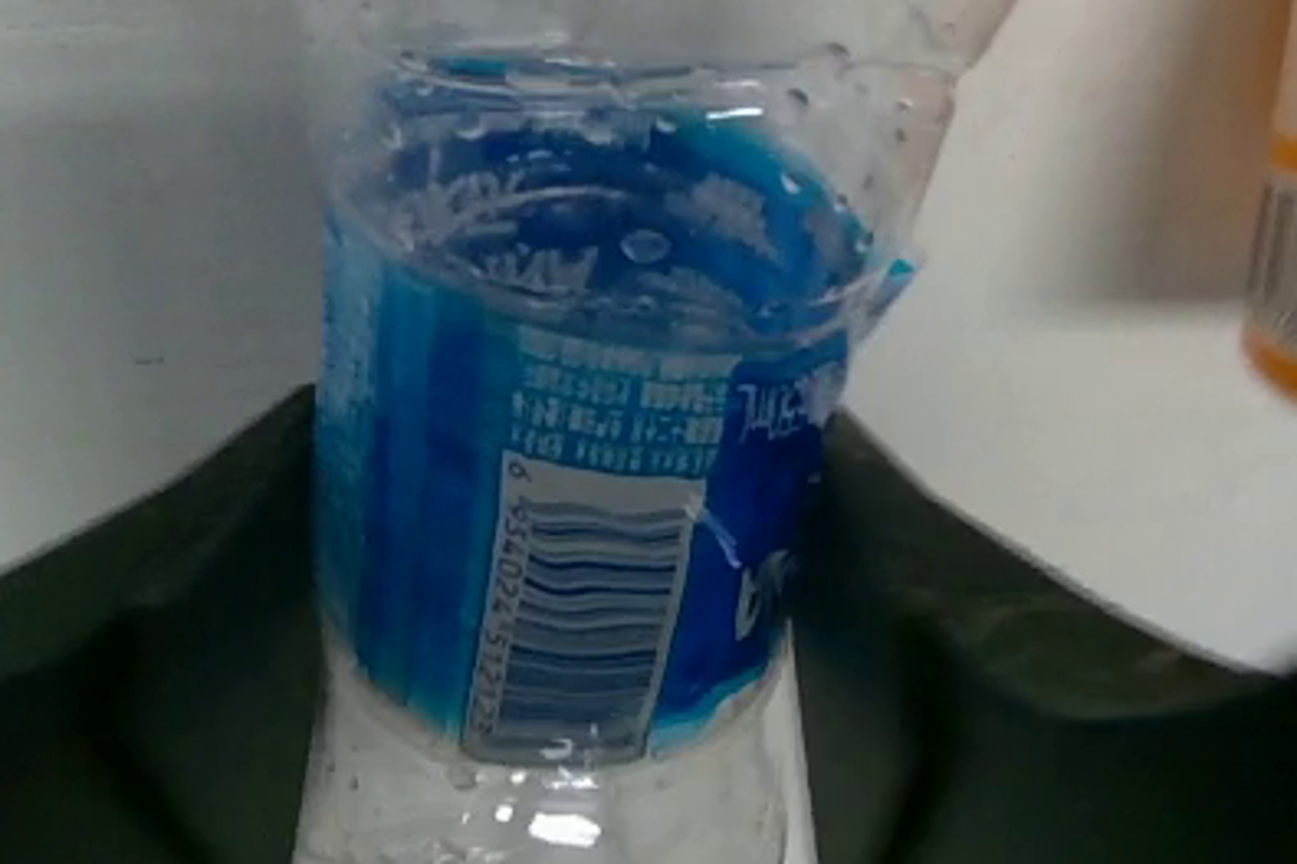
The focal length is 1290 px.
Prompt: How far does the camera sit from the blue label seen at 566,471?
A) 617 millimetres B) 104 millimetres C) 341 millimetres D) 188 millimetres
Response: B

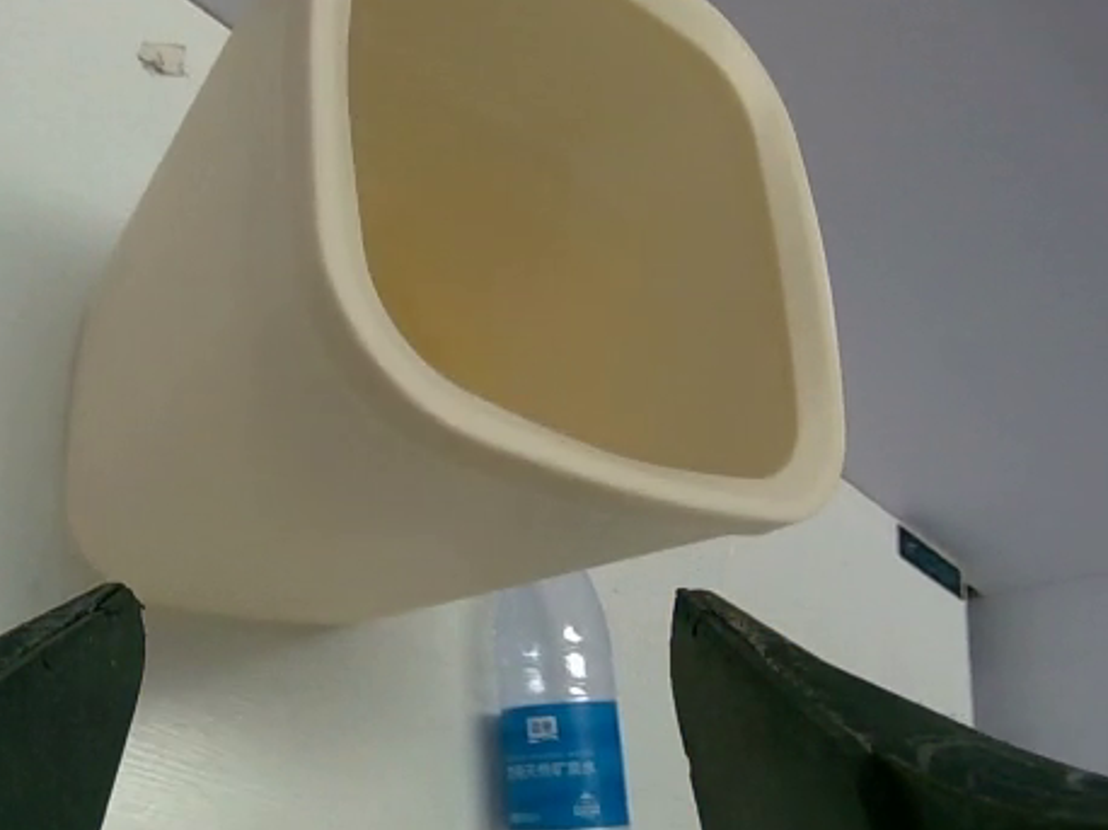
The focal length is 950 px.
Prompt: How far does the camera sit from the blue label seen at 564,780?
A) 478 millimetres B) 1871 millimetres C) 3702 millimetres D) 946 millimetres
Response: A

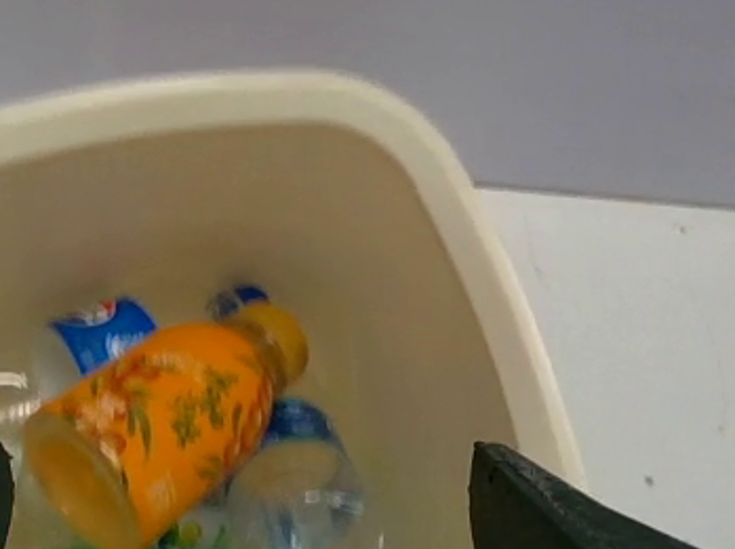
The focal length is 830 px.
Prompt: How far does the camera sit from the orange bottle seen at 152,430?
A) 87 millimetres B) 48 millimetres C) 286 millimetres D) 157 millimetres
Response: C

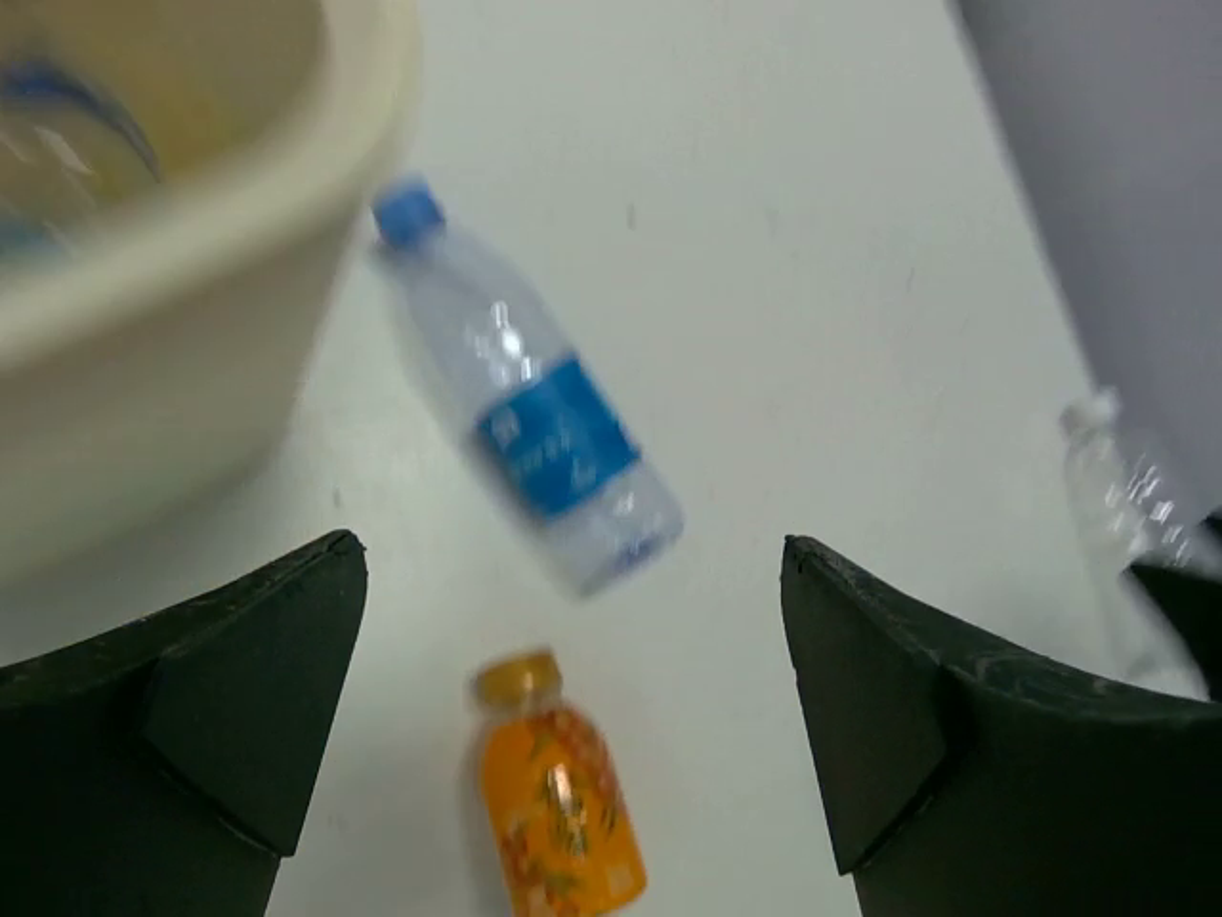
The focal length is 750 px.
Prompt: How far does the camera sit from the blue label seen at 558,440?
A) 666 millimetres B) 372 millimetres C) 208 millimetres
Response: B

